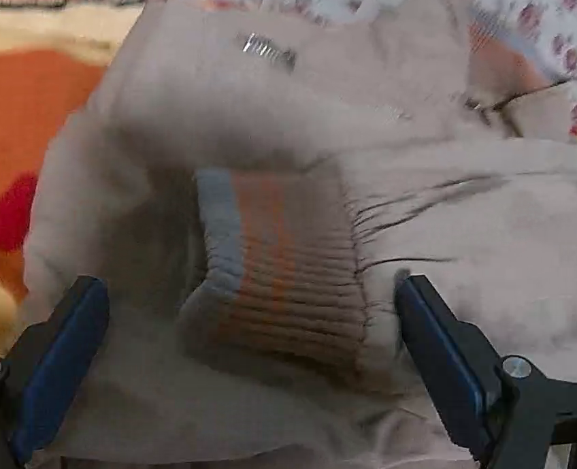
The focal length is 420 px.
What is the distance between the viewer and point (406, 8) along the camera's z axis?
8.89 inches

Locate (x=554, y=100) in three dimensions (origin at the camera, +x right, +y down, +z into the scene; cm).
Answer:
(19.3, -8.6, 24.6)

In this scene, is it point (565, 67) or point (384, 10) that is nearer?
point (384, 10)

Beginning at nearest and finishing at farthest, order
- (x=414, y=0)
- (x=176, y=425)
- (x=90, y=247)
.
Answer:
(x=176, y=425)
(x=90, y=247)
(x=414, y=0)

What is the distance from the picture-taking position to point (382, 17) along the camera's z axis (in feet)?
0.774

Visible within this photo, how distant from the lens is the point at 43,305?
107 mm

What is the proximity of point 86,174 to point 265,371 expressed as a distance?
8.4 cm

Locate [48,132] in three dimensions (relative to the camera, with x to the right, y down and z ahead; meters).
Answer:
(-0.100, -0.040, 0.151)

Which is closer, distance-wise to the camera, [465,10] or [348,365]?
[348,365]

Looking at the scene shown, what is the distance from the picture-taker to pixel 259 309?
0.357ft

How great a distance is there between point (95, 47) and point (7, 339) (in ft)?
0.529

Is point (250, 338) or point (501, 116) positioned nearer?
point (250, 338)

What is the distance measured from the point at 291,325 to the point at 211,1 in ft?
0.683

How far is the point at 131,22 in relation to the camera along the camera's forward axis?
0.206m

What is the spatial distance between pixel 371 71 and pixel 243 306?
0.167 meters

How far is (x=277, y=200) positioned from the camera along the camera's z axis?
12.6cm

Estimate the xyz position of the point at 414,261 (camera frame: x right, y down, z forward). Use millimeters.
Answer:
(39, 9, 128)

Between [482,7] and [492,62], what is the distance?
42mm

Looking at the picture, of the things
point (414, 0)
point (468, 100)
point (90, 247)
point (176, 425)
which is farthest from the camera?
point (468, 100)

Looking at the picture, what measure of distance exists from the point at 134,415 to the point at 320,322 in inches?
2.15

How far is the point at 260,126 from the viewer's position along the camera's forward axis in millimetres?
168

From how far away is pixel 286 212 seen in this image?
12.4 centimetres

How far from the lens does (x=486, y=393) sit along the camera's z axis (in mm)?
73
